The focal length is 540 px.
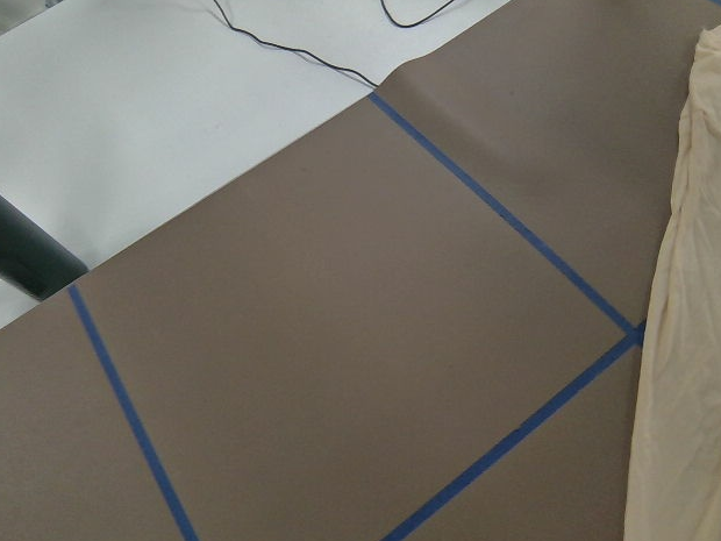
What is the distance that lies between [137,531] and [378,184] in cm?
37.4

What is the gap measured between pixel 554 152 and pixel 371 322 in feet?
0.877

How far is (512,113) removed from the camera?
0.592 m

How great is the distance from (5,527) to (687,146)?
28.01 inches

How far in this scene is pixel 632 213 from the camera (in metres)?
0.523

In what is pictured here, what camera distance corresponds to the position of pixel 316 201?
552 millimetres

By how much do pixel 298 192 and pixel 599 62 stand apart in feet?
1.242

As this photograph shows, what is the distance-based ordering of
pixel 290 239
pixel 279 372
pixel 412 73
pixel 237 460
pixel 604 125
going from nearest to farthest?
1. pixel 237 460
2. pixel 279 372
3. pixel 290 239
4. pixel 604 125
5. pixel 412 73

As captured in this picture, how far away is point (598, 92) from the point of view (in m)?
0.598

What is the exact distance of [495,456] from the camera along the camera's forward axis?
1.398 ft

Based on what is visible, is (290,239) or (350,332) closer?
(350,332)

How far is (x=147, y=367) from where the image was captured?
18.82 inches

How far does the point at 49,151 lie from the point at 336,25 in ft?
1.489

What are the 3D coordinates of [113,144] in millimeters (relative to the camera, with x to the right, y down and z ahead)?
(-336, -171, 736)

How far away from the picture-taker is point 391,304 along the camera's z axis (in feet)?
1.619

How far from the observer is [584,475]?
0.415 meters

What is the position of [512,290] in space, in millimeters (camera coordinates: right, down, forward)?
(138, 18, 493)

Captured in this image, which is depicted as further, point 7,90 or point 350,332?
point 7,90

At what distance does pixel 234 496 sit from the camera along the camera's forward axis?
423mm

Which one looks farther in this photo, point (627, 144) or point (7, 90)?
point (7, 90)

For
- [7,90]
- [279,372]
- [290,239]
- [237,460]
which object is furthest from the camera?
[7,90]

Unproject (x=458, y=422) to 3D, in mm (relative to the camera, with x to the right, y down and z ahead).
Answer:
(80, 124, 440)

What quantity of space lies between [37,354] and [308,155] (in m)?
0.323
